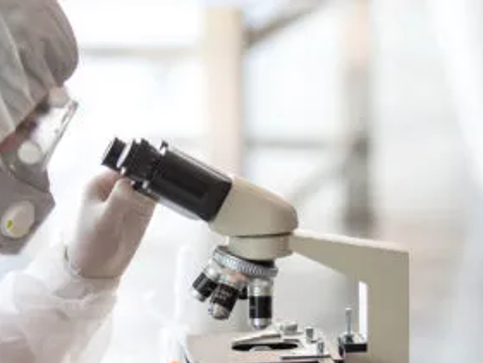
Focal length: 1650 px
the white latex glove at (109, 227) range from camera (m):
1.4
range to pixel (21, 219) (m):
1.4
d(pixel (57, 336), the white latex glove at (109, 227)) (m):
0.1
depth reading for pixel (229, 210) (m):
1.3
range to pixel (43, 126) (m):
1.3
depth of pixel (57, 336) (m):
1.5
